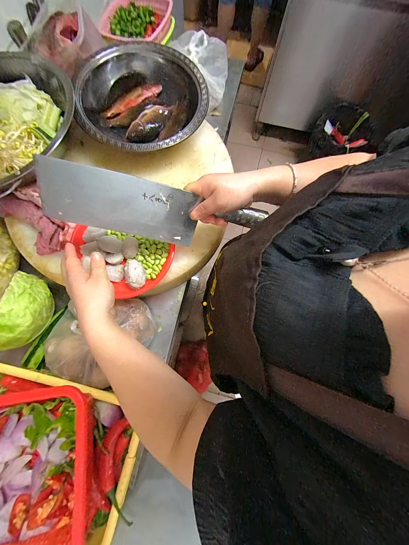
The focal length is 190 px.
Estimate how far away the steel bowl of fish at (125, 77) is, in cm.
42.0
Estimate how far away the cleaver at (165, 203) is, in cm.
29.6
